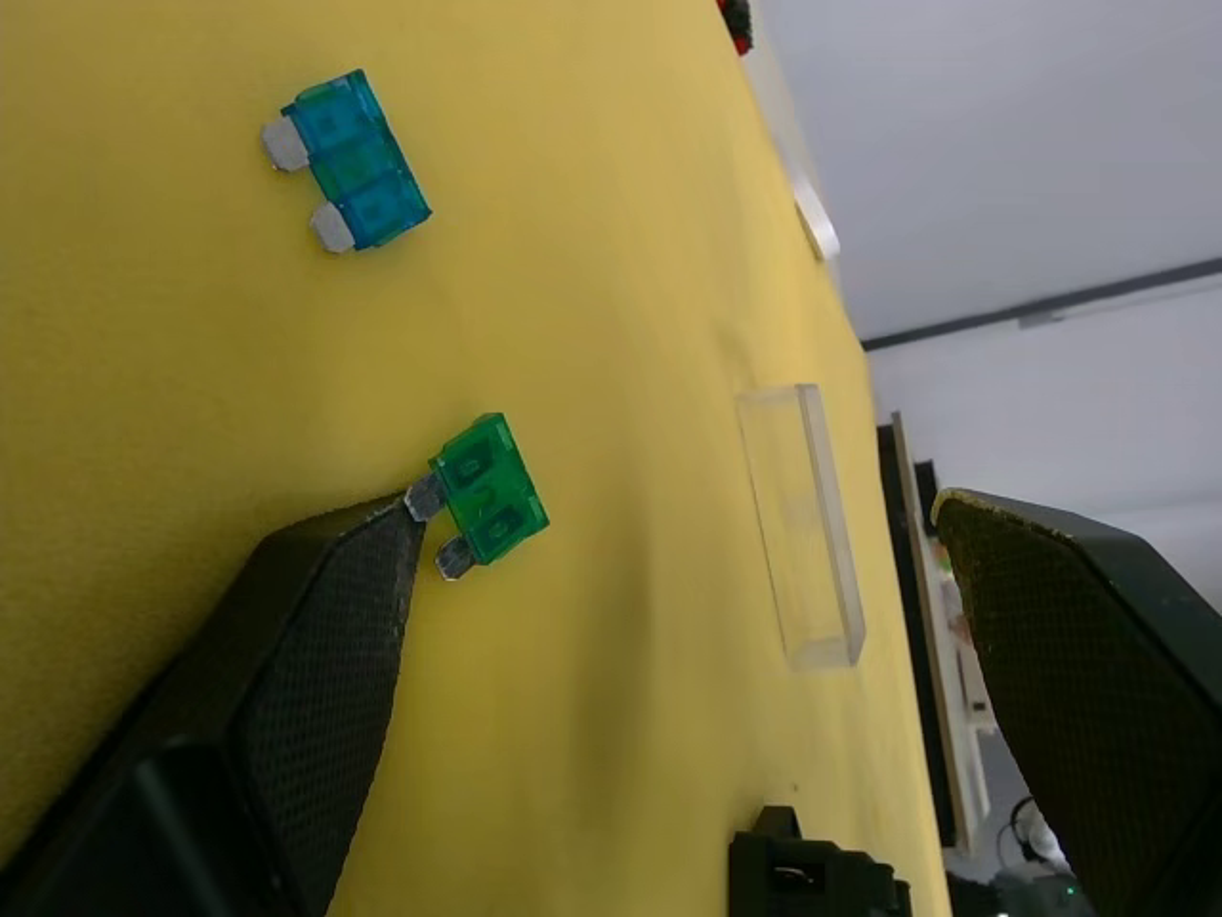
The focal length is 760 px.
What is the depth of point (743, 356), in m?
0.264
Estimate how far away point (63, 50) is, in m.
0.064
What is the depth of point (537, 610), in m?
0.112
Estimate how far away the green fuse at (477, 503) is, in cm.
10.3
